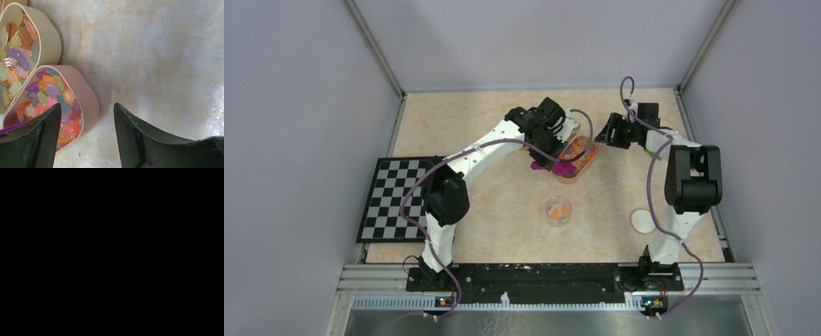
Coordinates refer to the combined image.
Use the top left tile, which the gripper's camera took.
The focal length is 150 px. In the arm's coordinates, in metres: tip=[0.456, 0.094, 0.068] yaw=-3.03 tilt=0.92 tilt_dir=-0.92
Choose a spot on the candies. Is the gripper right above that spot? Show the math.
Candies: pixel (51, 95)
Spot straight below the gripper: (109, 98)
Error right in the image ≈ -0.065 m
Error up in the image ≈ 0.001 m
Image right, in the arm's axes = (cos(yaw), sin(yaw)) = (cos(-3.03), sin(-3.03)) = (-0.994, -0.111)
Image up, in the arm's axes = (-sin(yaw), cos(yaw)) = (0.111, -0.994)
Move = error right × image right + error up × image up = -0.065 × (-0.994, -0.111) + 0.001 × (0.111, -0.994) = (0.065, 0.006) m
Target = tip + move = (0.456, 0.094) + (0.065, 0.006) = (0.521, 0.100) m
Length of the move = √(0.065² + 0.006²) = 0.065 m
Lined up (within 0.02 m)? 0.065 ≥ 0.02, so no
